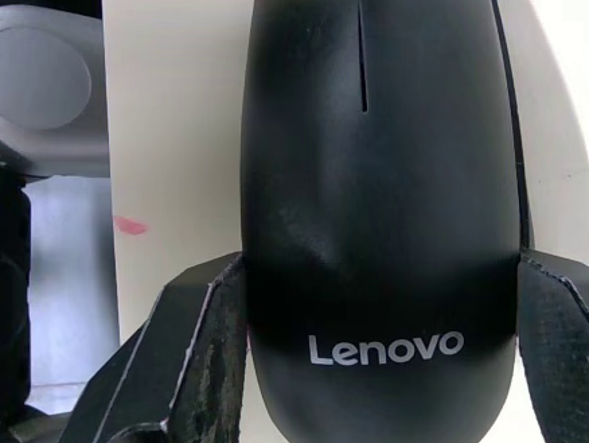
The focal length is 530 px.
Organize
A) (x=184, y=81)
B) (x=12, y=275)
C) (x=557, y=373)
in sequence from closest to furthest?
(x=557, y=373)
(x=184, y=81)
(x=12, y=275)

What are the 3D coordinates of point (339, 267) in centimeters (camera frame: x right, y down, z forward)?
(0.7, 0.8, 8.6)

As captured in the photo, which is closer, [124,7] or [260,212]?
[260,212]

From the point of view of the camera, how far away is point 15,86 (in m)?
0.274

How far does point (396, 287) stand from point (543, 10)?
88mm

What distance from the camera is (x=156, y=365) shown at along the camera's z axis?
6.3 centimetres

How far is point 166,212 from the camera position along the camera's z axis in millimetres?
146

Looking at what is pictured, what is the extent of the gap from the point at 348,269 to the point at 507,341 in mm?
33

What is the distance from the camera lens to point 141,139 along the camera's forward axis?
14.8 cm

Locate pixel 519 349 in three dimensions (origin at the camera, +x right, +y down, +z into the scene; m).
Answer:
(0.042, 0.024, 0.094)

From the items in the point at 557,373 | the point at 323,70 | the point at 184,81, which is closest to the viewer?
the point at 557,373

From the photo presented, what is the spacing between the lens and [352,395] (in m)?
0.087

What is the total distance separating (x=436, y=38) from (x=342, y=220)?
1.45 inches

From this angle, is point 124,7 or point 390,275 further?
point 124,7

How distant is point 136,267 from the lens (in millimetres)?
148

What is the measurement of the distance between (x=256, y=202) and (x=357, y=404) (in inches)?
1.57

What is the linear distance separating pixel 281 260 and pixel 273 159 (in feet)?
0.061

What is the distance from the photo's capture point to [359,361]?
0.086 metres

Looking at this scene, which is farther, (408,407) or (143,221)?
(143,221)

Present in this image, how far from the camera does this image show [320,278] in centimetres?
8.7

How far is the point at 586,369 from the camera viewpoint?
0.210 ft

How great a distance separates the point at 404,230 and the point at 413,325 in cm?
1.5

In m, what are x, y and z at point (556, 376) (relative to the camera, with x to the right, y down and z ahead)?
(0.038, 0.022, 0.074)
